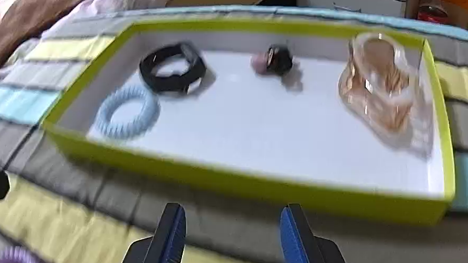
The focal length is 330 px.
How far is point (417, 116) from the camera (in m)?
0.209
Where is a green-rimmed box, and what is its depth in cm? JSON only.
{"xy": [254, 136], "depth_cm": 22.2}
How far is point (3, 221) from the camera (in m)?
0.204
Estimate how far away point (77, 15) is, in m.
0.585
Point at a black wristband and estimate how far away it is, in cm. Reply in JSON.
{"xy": [178, 81], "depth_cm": 25.5}
